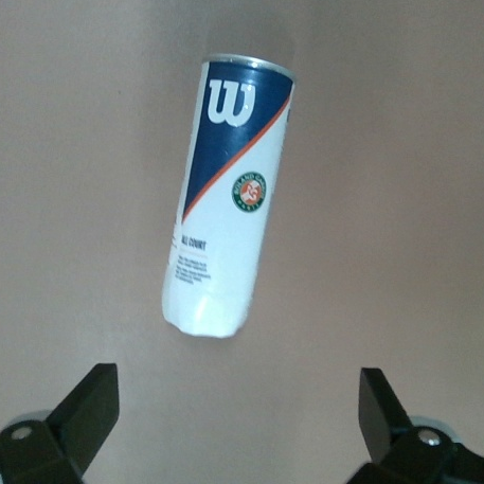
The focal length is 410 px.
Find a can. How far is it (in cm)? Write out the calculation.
Position in the image: (242, 113)
Opposite edges: (202, 334), (251, 57)
Size in pixels = √((251 - 202)² + (334 - 57)²) = 281 px
Real size ≈ 21.1 cm
Distance from the camera = focal length × real size / size in pixels = 410 × 21.1 / 281 = 30.8 cm
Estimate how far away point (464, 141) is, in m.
0.417
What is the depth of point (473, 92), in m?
0.410
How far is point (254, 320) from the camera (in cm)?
40.1
